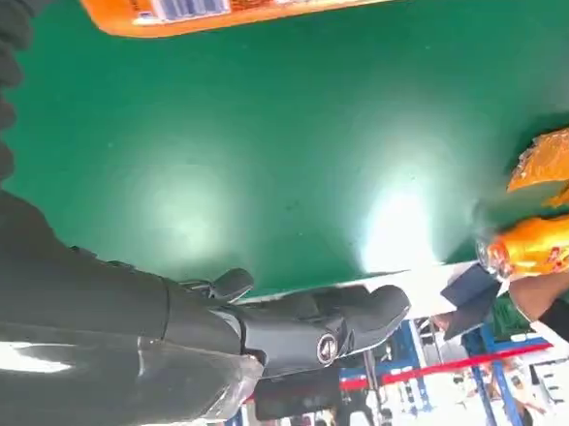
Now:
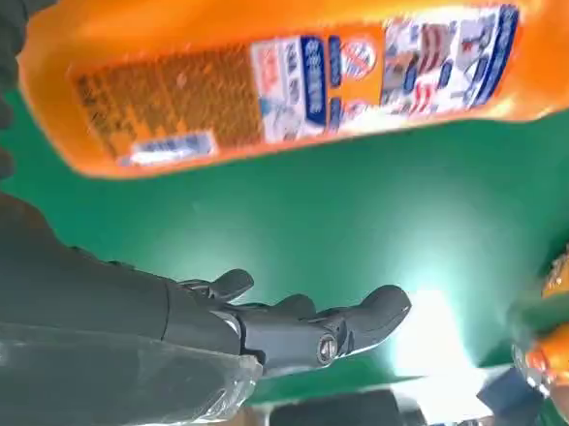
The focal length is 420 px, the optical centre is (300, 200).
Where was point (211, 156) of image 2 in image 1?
[224, 15]
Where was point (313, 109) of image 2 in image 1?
out of view
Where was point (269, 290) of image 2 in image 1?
[258, 181]
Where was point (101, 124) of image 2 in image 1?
out of view
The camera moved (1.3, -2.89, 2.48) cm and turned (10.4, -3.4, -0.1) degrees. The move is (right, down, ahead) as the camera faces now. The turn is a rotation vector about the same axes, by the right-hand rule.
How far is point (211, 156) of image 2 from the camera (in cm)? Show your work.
Match in image 1: (224, 15)
Lens distortion: small
Without the rotation = (224, 15) rotated by (-10.4, 3.4, 0.1) degrees = (253, 101)
Shift in y = 101 - 156 = -55 px
Pixels from centre = 101 - 200 = -99 px
Depth = (focal length · move down - pixels from centre · move ahead) / shift = (420 · (-2.89) - (-99) · 2.48) / (-55) = (-1213.8 - (-245.52)) / (-55) = -968.28 / (-55) = 17.6 cm
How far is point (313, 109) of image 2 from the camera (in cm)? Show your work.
Match in image 1: out of view, so can't triangulate
Depth ≈ 16.0 cm
